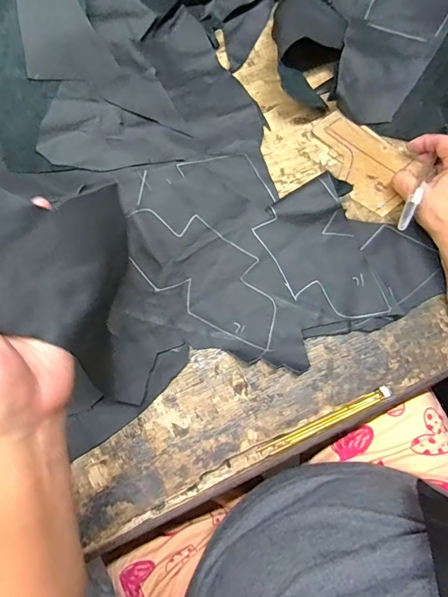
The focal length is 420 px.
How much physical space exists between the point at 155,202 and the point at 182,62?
18.4 cm

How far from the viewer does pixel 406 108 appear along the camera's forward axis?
464mm

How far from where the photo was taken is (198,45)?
48.9 cm

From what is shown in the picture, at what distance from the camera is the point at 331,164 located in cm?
46.6

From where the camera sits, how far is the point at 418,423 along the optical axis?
44.2 centimetres

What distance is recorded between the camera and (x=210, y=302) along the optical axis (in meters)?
0.419

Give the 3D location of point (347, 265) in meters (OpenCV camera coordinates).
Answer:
(0.125, -0.033, 0.428)

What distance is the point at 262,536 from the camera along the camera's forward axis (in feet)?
1.185

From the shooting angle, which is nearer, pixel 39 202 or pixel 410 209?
pixel 39 202

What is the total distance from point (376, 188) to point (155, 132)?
24.6cm

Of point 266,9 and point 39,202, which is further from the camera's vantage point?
point 266,9

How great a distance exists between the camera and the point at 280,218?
42.8cm

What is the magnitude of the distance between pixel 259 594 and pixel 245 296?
0.820 ft

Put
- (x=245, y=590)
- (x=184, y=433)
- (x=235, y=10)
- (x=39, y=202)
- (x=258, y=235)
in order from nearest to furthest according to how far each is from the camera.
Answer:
(x=39, y=202) → (x=245, y=590) → (x=184, y=433) → (x=258, y=235) → (x=235, y=10)

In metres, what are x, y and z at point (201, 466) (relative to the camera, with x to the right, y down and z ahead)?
(-0.021, 0.154, 0.386)

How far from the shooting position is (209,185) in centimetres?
44.5

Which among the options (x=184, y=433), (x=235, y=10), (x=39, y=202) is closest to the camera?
(x=39, y=202)

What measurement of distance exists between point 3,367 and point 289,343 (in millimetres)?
264

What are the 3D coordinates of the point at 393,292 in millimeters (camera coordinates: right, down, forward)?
(173, -6, 429)

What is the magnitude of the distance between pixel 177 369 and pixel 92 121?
0.266 m

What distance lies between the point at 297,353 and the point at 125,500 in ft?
0.680

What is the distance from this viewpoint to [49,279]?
26.2 centimetres
